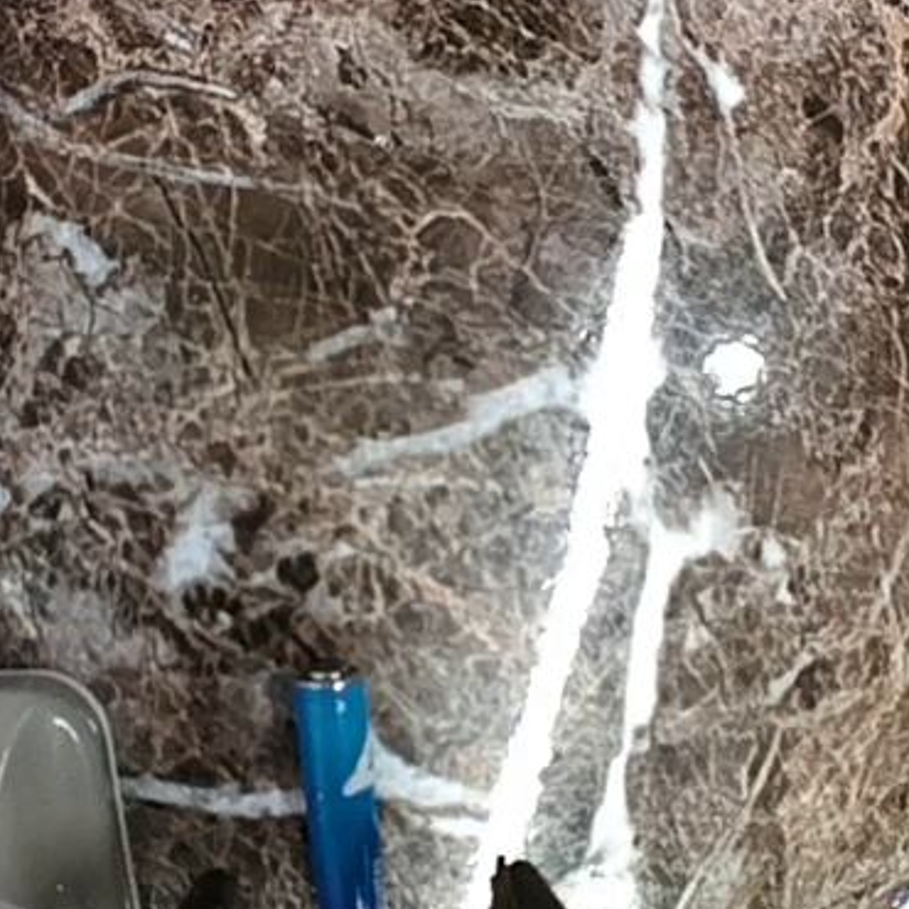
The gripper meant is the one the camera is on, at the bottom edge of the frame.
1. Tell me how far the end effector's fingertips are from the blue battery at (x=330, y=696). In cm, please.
2.8
